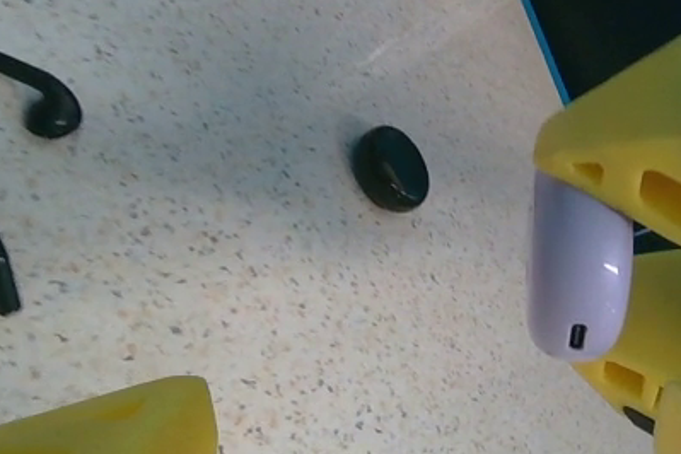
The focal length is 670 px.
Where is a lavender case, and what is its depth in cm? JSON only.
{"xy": [579, 275], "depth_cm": 12.8}
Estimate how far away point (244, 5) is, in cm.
33.1
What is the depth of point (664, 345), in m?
0.157
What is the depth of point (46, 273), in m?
0.194
